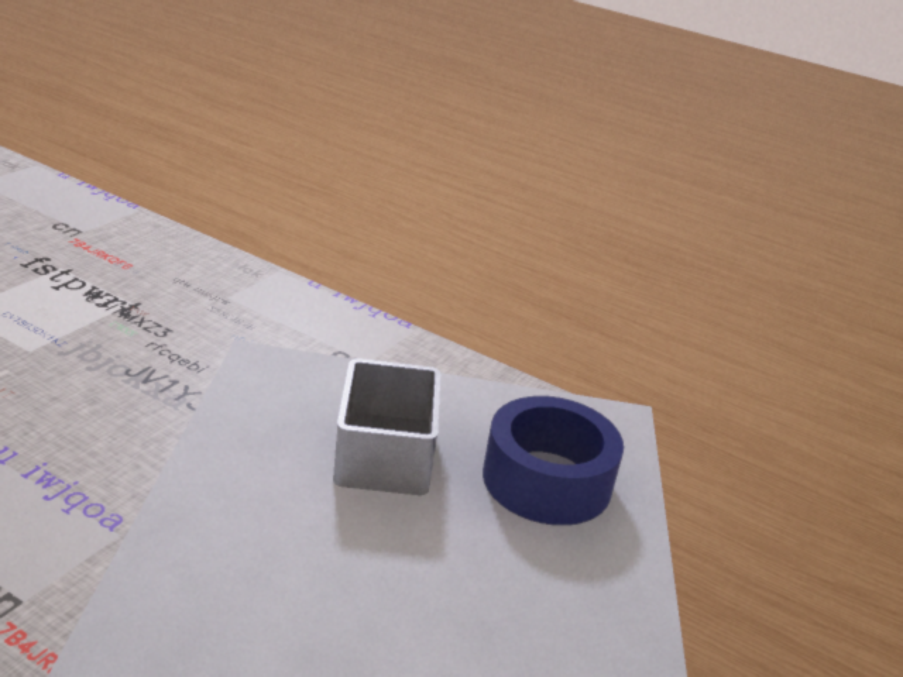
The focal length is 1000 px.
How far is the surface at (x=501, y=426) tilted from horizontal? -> 0 deg
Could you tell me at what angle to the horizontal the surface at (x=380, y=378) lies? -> 90 deg
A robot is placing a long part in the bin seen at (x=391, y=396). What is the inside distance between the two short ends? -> 0.090 metres
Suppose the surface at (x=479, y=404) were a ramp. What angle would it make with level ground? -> 0 deg
